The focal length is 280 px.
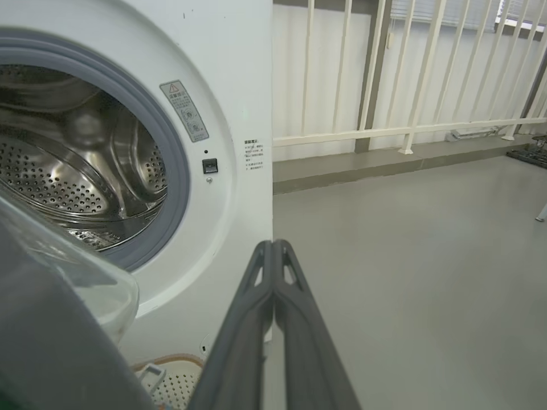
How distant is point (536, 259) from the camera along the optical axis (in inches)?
35.06

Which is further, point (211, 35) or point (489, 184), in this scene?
point (489, 184)

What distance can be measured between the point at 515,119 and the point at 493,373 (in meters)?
1.94

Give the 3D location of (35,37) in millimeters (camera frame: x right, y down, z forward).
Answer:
(-238, -167, 271)

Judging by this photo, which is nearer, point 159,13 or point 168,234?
point 159,13

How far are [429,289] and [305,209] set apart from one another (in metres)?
0.56

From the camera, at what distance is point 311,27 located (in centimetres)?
111.5

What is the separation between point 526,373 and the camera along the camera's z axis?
1.867ft

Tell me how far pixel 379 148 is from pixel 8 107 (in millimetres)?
1609

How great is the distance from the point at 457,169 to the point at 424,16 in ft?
2.71

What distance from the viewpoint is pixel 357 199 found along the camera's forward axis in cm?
127.4

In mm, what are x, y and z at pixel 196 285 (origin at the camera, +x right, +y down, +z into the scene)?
(-129, 136, 483)

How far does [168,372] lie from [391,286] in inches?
23.99

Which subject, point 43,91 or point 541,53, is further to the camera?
point 541,53

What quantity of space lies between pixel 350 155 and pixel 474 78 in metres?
0.83

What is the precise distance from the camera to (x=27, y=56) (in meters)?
0.28

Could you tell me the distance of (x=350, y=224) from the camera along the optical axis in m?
1.09

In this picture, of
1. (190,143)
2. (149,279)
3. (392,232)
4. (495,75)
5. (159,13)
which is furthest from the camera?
(495,75)

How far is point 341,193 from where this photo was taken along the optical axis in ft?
4.33

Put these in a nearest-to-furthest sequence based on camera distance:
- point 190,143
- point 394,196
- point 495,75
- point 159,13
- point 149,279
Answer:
point 159,13
point 190,143
point 149,279
point 394,196
point 495,75

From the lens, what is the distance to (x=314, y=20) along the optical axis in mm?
1147

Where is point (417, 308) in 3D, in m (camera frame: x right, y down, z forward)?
(0.383, 0.275, 0.736)

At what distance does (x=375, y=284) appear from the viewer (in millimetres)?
811
